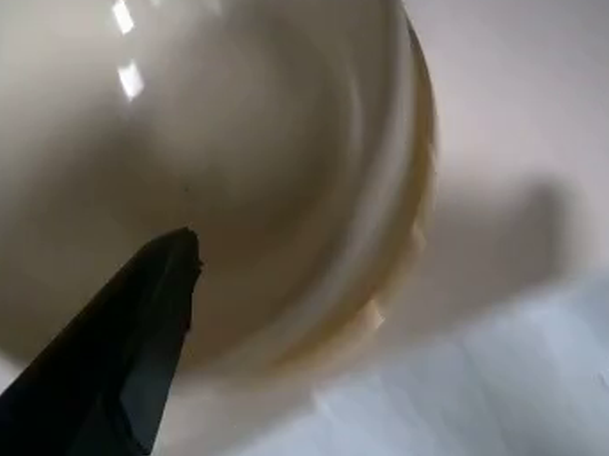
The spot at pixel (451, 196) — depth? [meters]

0.171 m.

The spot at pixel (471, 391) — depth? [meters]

0.538 m.

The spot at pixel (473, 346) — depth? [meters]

0.540 m.

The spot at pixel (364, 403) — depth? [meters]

0.594 m.

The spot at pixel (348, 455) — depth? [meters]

0.600 m.

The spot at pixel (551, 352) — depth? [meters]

0.504 m.

